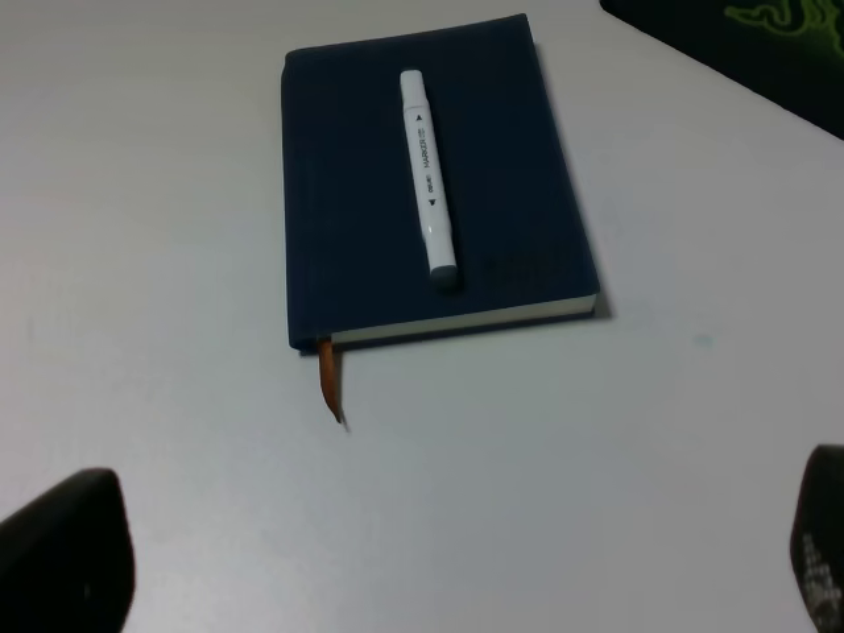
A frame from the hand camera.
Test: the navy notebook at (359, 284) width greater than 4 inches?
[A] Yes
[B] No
A

